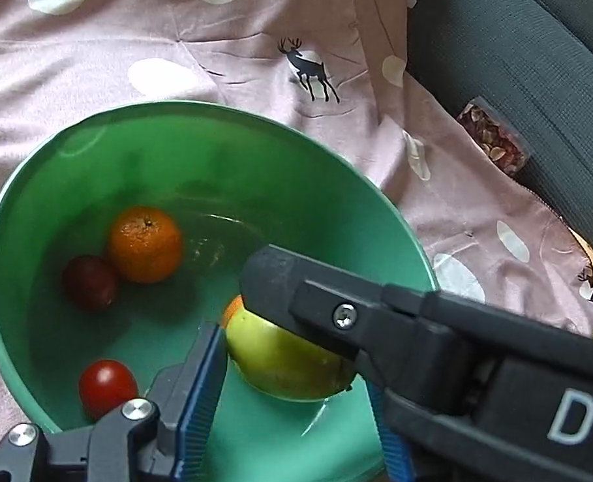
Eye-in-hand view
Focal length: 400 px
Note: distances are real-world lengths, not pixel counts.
The vector from the point at (297, 149) to the point at (145, 451) has a length of 0.19 m.
The depth of the point at (166, 318) is 0.20 m.
Of the point at (533, 124) and the point at (28, 199), the one sitting further away is the point at (533, 124).
Taking depth into account, the point at (533, 124) and the point at (19, 347) are 0.67 m apart.
Checking the point at (145, 451) against the point at (19, 347), the one with less depth is the point at (145, 451).
The point at (297, 149) is at a depth of 0.23 m.
Seen from the camera, the point at (7, 235) lies at a depth of 0.13 m.
The direct distance between the point at (7, 235) and the point at (28, 199) works out to 0.02 m.
